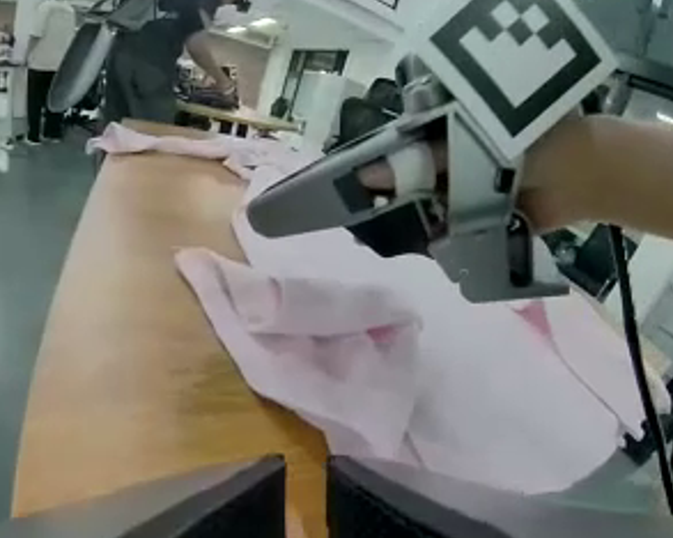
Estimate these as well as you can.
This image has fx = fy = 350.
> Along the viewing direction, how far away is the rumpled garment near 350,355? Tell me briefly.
About 239 mm.
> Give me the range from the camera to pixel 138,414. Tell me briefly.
It's roughly 144 mm from the lens.
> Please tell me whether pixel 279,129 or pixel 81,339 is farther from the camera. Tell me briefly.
Pixel 279,129.
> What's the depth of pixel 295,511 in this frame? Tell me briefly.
133 mm, roughly.
